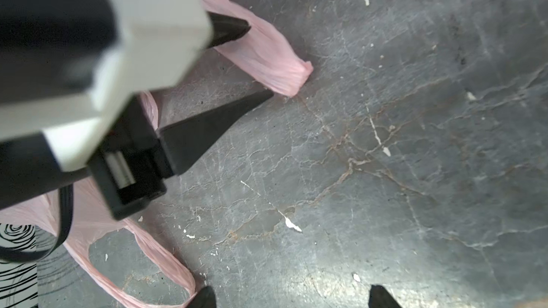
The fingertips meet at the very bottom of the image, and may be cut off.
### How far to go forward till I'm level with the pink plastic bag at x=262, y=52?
Approx. 117 mm.

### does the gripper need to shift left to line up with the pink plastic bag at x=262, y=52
Yep.

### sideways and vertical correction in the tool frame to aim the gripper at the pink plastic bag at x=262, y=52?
Left by 23 mm and up by 70 mm.

